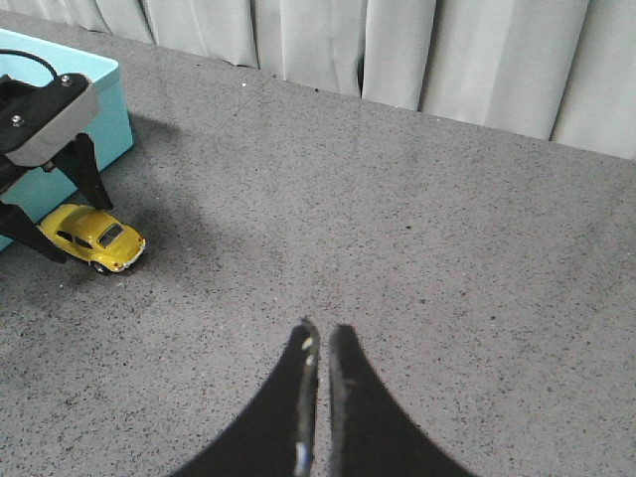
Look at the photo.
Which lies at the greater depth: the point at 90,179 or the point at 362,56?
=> The point at 362,56 sits farther back.
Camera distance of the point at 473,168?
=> It's about 22.0 inches away.
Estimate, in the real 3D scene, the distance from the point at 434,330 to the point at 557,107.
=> The distance is about 13.0 inches.
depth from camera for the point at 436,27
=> Depth: 22.5 inches.
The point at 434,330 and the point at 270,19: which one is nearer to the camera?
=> The point at 434,330 is closest.
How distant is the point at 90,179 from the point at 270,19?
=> I get 14.0 inches.
